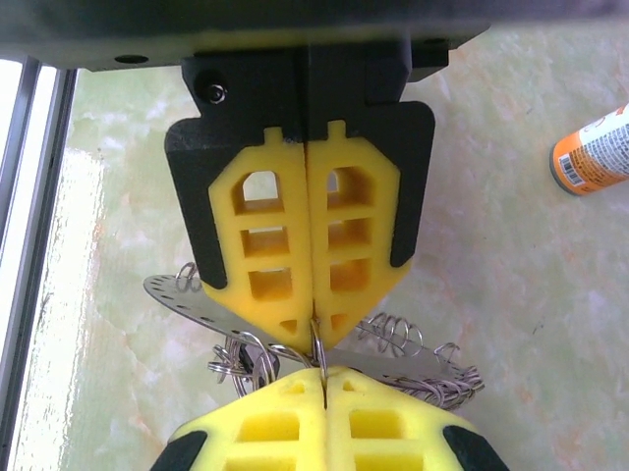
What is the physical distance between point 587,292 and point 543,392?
0.305 feet

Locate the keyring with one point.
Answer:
(191, 306)

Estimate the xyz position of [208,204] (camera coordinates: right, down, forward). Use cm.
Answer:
(-2.2, -0.7, 7.9)

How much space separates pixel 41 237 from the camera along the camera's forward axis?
0.710ft

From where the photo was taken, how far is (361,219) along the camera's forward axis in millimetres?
90

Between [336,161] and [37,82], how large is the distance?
24.9 centimetres

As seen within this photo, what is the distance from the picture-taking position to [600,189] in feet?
1.12

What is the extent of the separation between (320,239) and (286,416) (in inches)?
1.47

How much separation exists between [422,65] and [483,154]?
0.23 metres

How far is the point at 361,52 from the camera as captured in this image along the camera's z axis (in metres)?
0.07

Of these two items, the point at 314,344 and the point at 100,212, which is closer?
the point at 314,344

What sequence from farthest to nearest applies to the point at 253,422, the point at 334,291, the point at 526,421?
the point at 526,421
the point at 334,291
the point at 253,422

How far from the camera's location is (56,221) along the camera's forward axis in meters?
0.22

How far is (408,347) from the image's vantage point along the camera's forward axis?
257 millimetres

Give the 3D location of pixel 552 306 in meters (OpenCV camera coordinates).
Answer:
(0.185, 0.055, 0.298)

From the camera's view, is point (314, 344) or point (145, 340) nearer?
point (314, 344)

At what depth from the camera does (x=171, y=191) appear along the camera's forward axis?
0.788ft

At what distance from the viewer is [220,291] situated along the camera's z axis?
3.56 inches
